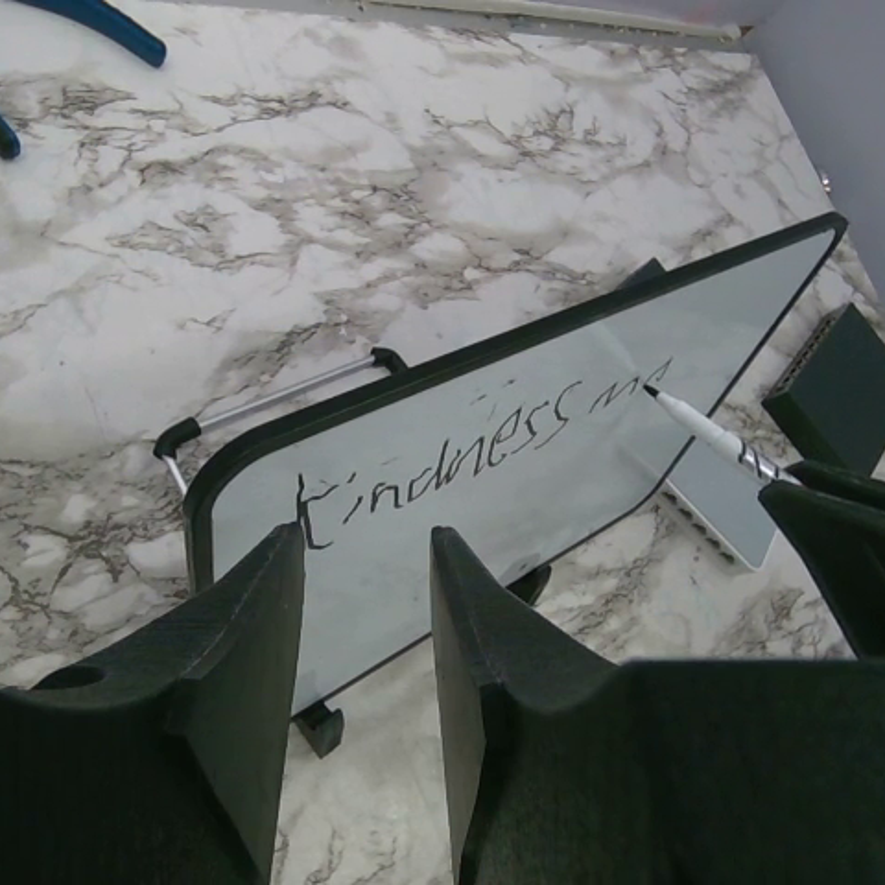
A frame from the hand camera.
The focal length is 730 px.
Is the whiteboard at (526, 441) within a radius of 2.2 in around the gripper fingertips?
Nope
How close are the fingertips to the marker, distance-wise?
About 7.5 in
